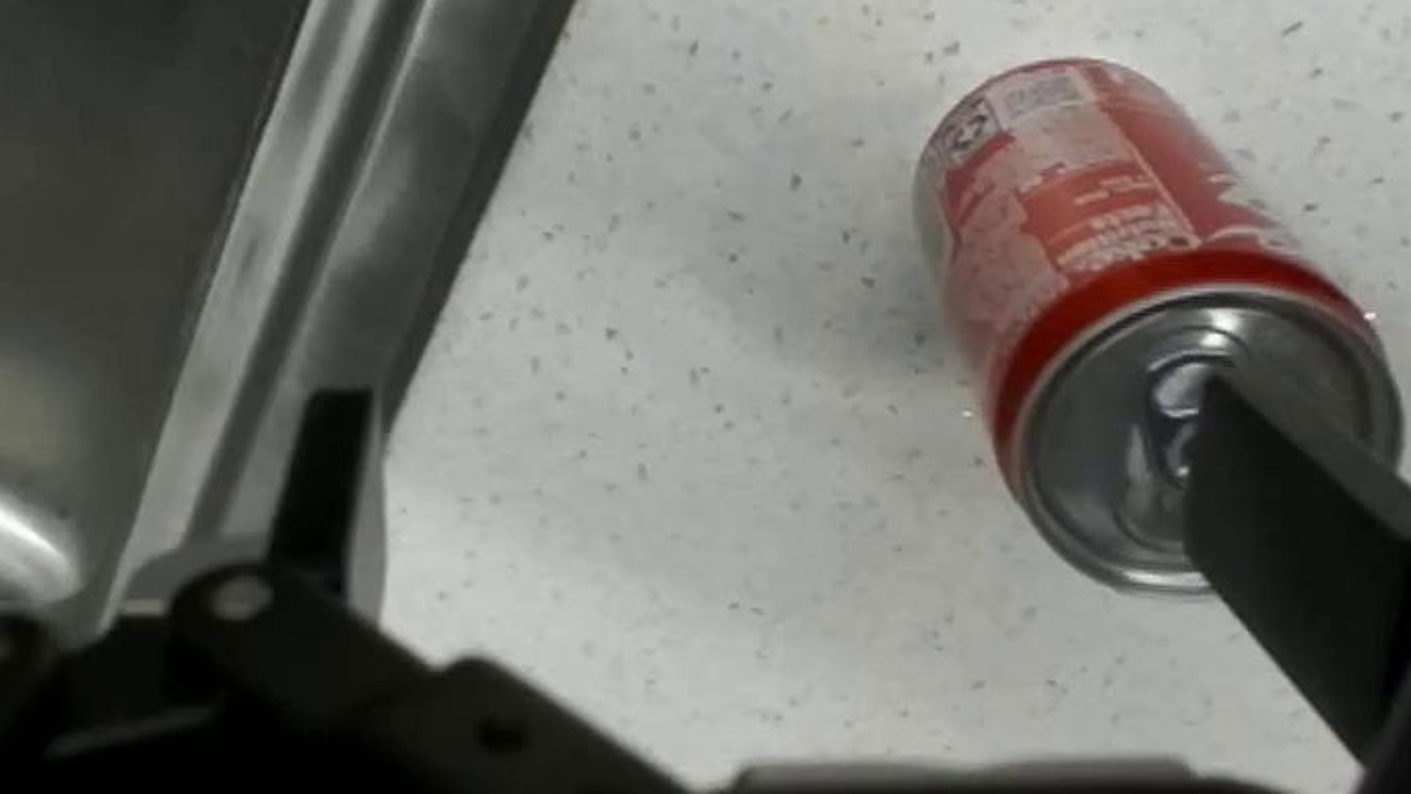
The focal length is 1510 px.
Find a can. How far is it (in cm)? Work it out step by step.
Position in the image: (1125, 277)
Edge pixels: (985, 414), (1271, 215)
Size in pixels = √((1271 - 985)² + (414 - 215)²) = 348 px
Physical size ≈ 5.5 cm
Distance from the camera = focal length × physical size / size in pixels = 1510 × 5.5 / 348 = 23.9 cm
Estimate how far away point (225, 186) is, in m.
0.469
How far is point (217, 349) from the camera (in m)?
0.358
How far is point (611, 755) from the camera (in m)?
0.091
